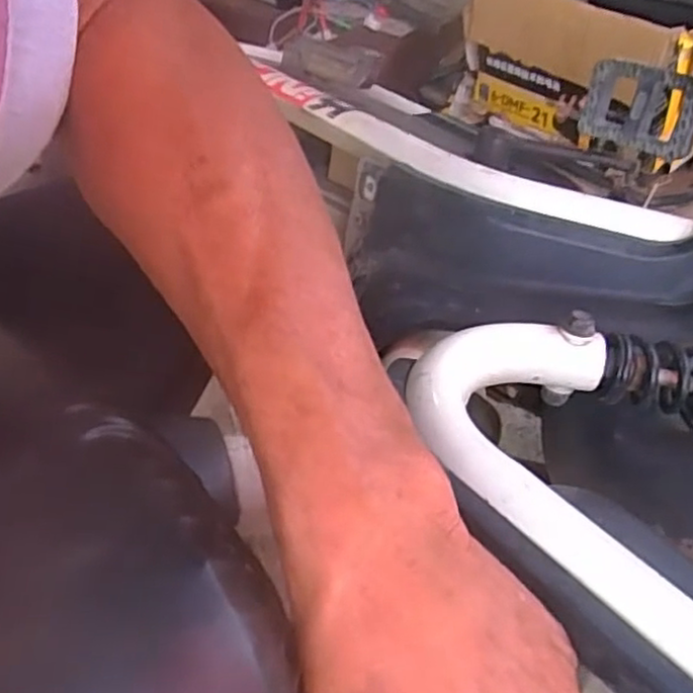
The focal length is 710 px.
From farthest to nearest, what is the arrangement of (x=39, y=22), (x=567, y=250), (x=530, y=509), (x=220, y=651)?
(x=567, y=250)
(x=530, y=509)
(x=39, y=22)
(x=220, y=651)

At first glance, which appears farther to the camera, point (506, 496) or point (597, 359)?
point (597, 359)

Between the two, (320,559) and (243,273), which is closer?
(320,559)

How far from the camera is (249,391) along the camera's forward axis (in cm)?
22.2

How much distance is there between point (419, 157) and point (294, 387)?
339 mm

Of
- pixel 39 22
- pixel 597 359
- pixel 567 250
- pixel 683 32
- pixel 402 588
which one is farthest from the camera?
pixel 683 32

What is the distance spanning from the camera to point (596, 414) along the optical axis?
423 millimetres

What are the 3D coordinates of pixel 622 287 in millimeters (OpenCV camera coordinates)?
(184, -39, 462)

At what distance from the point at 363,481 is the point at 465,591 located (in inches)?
1.78

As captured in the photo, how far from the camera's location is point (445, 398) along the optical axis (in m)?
0.319

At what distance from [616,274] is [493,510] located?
0.254 m

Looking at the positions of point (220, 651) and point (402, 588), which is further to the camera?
point (402, 588)

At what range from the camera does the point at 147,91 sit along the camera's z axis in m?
0.245

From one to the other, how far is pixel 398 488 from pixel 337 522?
0.022m

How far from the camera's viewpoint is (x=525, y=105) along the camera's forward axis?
3.335 ft

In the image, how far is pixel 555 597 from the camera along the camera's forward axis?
24.0 cm

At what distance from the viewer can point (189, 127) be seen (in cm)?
24.6

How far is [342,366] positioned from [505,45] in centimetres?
88.7

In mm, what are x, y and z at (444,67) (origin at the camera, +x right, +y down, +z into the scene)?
(167, -473, 1192)

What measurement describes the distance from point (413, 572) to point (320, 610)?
0.096 feet

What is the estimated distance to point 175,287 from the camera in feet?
0.823

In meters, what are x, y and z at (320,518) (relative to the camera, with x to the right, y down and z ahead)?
(-0.008, 0.050, 0.207)

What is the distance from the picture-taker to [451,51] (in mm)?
1150
